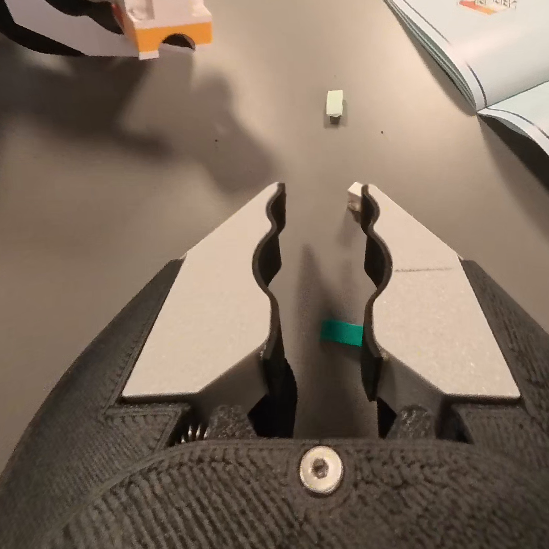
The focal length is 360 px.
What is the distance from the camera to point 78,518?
0.056m

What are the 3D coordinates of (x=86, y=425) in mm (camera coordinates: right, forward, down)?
(-29, 69, 23)

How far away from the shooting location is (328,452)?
0.057 metres

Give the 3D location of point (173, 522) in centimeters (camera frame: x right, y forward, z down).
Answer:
(-1.1, 5.3, 3.0)

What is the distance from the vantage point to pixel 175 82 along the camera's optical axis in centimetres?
20.6

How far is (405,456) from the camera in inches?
2.12

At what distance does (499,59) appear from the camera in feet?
0.532

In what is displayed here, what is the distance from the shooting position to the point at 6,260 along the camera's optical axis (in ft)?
0.628

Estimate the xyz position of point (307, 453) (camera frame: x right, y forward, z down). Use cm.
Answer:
(0.6, 5.7, 2.5)

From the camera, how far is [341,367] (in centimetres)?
15.0

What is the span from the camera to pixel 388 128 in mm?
173

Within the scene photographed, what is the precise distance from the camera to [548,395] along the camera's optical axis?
0.060m
